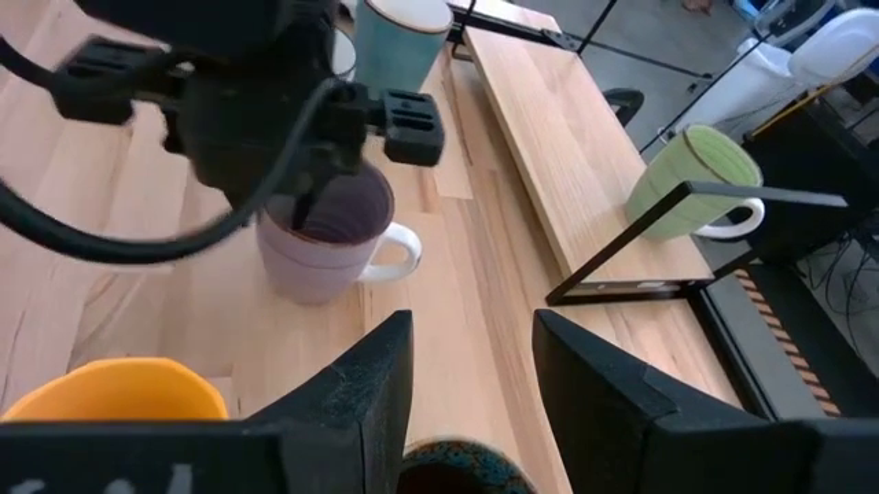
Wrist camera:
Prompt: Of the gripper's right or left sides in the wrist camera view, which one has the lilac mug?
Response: left

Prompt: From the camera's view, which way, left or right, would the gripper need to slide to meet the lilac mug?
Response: left

